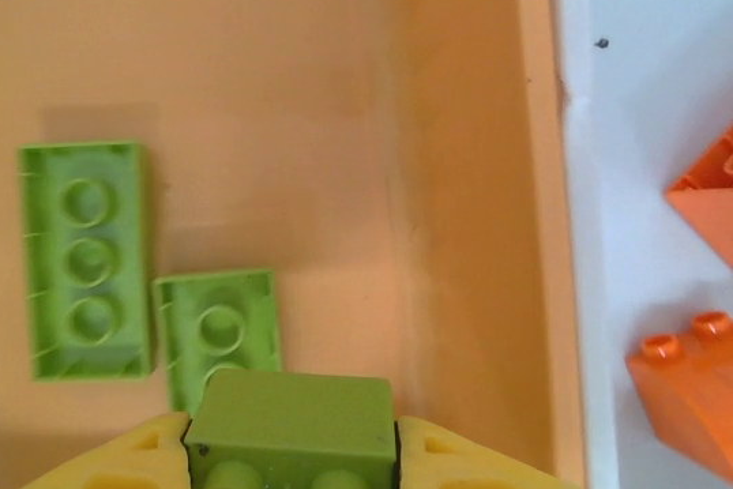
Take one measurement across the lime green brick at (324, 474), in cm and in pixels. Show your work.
Real span ≈ 2.9 cm
Endpoints: (190, 474), (399, 474)
Span in the image = 399 − 190 = 209 px
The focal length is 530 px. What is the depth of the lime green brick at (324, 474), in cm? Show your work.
Distance from the camera = focal length × real span / span in the image = 530 × 2.9 / 209 = 7.4 cm
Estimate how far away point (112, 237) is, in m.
0.143
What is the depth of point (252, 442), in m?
0.070
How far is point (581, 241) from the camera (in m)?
0.097
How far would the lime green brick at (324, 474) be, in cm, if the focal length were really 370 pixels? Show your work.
Distance from the camera = focal length × real span / span in the image = 370 × 2.9 / 209 = 5.1 cm
